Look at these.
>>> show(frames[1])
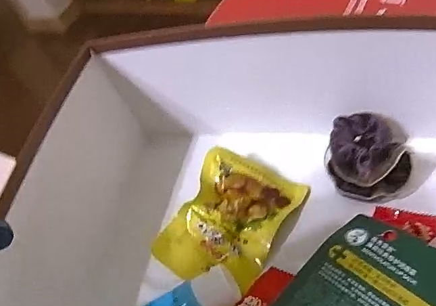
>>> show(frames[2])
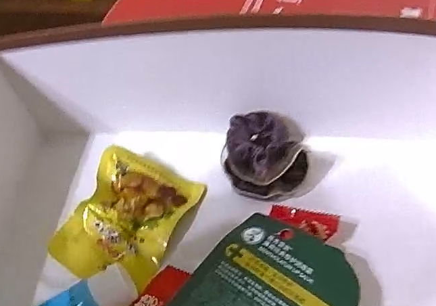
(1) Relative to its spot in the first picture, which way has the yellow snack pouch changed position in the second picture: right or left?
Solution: left
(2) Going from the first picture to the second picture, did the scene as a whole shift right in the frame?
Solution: no
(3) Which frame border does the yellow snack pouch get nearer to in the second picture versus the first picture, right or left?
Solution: left
